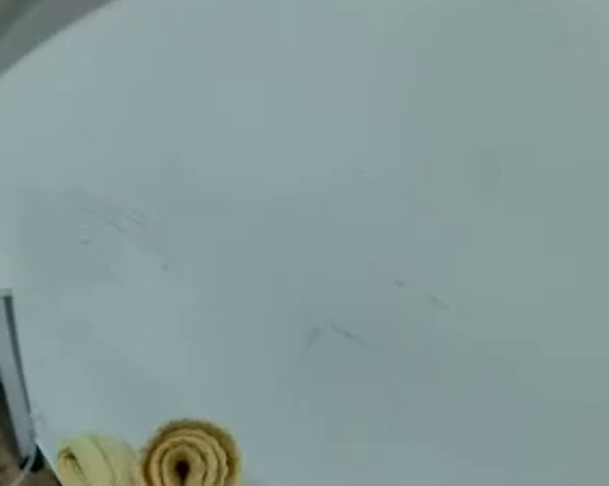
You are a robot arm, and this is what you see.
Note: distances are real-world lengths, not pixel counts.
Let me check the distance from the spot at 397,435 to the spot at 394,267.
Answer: 4.8 inches
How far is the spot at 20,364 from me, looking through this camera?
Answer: 28.0 inches
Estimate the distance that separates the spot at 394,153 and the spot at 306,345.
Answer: 6.0 inches
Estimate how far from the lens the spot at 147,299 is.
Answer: 14.1 inches
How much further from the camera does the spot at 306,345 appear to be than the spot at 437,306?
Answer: 1.7 inches
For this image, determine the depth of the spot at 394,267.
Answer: 9.3 inches
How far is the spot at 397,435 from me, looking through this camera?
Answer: 9.0 inches
